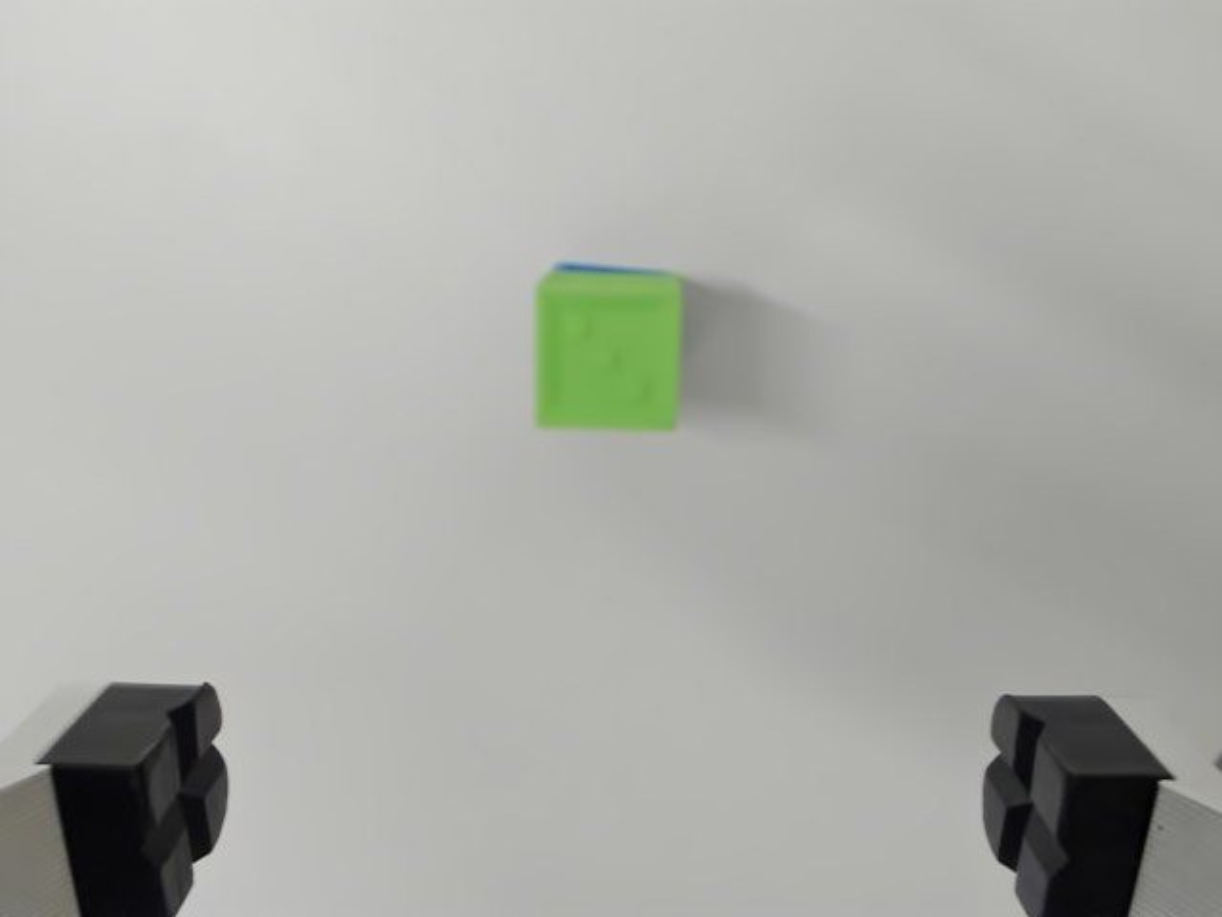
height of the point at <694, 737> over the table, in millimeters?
It's 0 millimetres up.
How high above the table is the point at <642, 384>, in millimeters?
Its height is 104 millimetres.
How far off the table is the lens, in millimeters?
The camera is at 460 millimetres.
